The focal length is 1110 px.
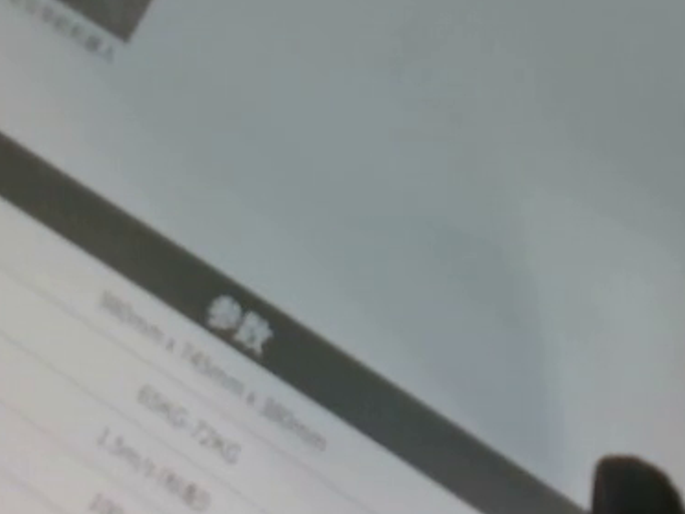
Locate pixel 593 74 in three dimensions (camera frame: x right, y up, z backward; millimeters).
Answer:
(32, 23, -140)

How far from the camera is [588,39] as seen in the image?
0.140 meters

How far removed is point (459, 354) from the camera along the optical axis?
5.60 inches

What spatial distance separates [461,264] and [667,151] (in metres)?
0.029

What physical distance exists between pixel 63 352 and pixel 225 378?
0.94 inches

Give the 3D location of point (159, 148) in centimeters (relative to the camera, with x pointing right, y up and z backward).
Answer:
(-2.5, 1.5, -15.5)

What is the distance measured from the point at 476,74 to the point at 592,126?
16mm

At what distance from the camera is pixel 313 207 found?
0.148m

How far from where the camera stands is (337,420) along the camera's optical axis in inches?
5.73

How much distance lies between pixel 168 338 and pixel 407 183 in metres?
0.039

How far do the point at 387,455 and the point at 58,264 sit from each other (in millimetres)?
53

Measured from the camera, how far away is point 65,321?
0.514 feet

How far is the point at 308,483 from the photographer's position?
0.146 metres

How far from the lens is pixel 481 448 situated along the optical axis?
14.1 centimetres

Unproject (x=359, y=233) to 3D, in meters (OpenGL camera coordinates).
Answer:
(0.002, 0.003, -0.146)

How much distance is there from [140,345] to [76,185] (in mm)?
25

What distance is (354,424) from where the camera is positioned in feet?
0.475

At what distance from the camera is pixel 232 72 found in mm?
153
